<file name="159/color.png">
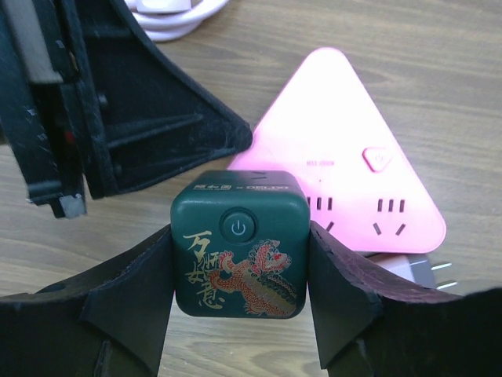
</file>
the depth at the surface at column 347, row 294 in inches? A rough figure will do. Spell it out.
three inches
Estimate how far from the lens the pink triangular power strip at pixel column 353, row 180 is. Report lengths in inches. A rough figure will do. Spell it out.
seven inches
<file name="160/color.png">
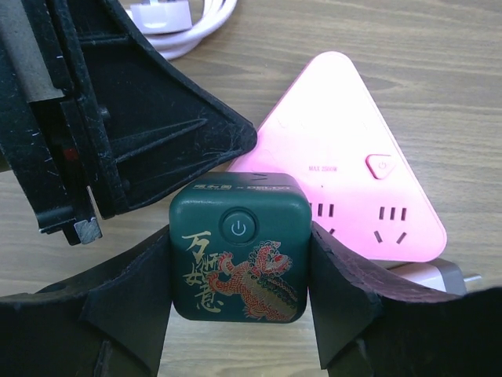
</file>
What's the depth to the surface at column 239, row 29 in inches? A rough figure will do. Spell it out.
eight inches
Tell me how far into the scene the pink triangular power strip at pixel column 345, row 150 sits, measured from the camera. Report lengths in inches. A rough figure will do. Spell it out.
seven inches
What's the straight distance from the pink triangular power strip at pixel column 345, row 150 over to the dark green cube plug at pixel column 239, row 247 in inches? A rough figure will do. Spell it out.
three inches
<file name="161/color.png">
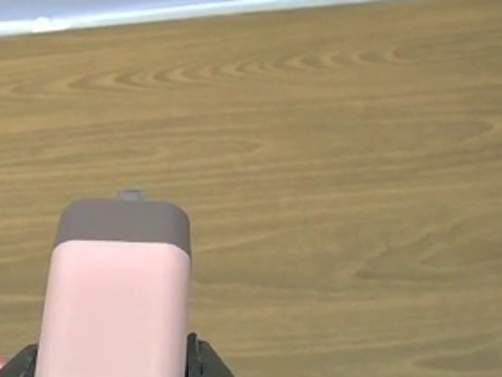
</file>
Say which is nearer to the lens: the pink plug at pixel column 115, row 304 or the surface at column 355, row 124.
the pink plug at pixel column 115, row 304
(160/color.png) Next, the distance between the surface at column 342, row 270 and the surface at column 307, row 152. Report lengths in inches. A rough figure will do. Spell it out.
four inches
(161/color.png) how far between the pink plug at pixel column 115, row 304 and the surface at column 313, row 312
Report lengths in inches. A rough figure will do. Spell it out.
twelve inches
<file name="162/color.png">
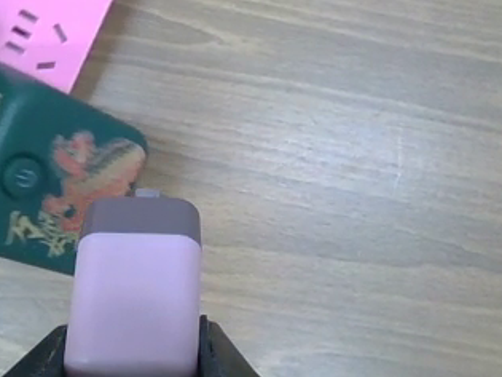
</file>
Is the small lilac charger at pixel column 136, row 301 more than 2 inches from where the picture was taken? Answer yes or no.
yes
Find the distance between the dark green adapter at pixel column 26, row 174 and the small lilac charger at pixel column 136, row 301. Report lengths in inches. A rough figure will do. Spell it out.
four inches
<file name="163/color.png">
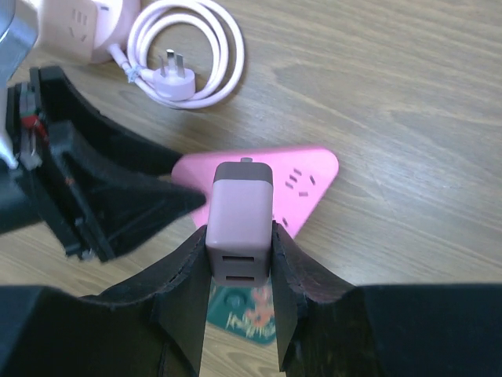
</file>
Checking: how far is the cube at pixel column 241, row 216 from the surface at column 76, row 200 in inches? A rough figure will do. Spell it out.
four inches
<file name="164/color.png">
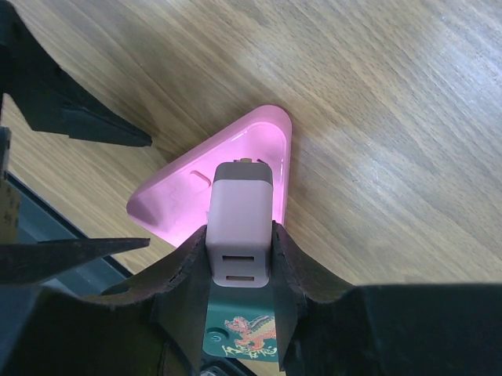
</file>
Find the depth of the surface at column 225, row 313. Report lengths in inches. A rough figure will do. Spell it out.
seven inches
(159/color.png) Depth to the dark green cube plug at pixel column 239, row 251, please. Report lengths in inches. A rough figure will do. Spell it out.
five inches
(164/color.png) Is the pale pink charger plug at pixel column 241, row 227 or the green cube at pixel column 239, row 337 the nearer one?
the pale pink charger plug
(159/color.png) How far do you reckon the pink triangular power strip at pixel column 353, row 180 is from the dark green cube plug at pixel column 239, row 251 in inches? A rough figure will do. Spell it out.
three inches
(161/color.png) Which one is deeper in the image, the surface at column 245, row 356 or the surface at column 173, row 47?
the surface at column 173, row 47
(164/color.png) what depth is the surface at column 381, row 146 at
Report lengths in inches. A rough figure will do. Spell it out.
seven inches
